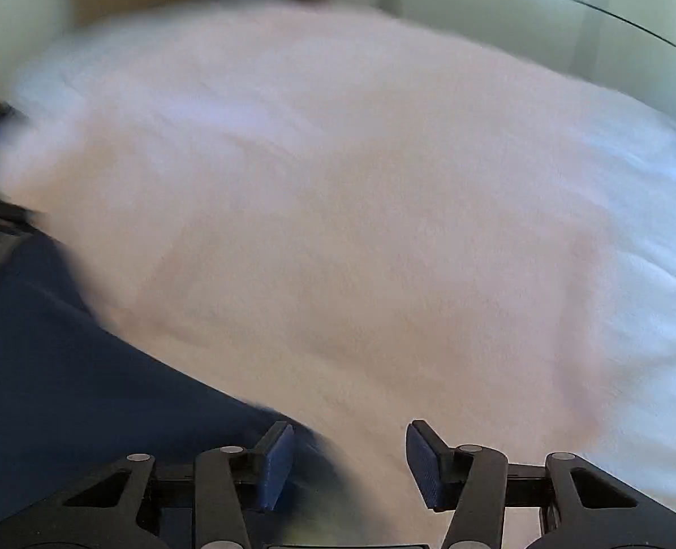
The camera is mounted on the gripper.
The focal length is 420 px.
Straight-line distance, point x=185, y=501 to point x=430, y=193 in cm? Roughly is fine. 32 cm
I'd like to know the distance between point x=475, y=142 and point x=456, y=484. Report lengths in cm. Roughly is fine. 41 cm
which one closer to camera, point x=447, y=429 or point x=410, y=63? point x=447, y=429
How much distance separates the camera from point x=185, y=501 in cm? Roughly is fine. 8 cm
